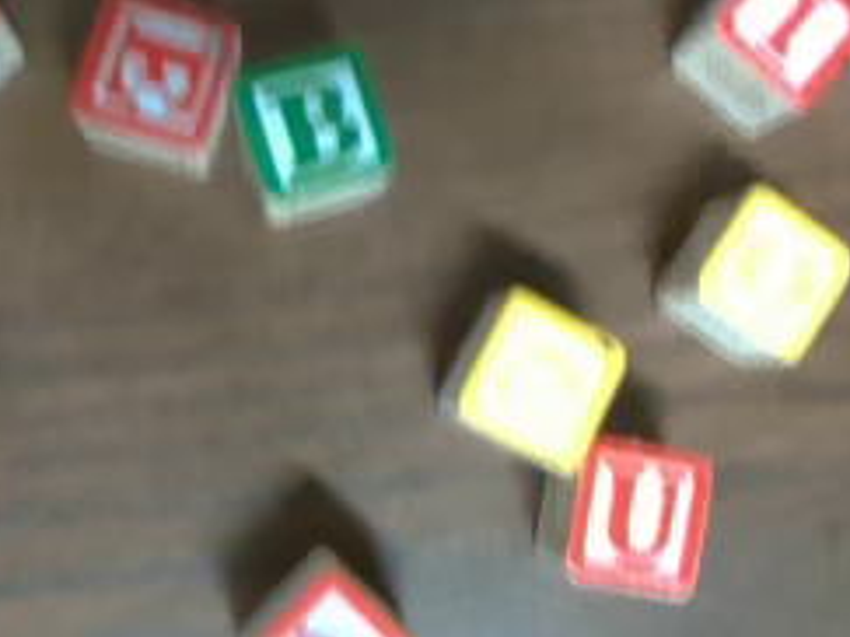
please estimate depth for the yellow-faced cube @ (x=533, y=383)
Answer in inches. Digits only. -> 9.9
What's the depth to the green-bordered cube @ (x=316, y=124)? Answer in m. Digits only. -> 0.250
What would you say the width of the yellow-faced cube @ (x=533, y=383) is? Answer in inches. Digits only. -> 1.3
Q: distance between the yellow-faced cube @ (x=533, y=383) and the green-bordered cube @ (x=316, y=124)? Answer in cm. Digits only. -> 7.4
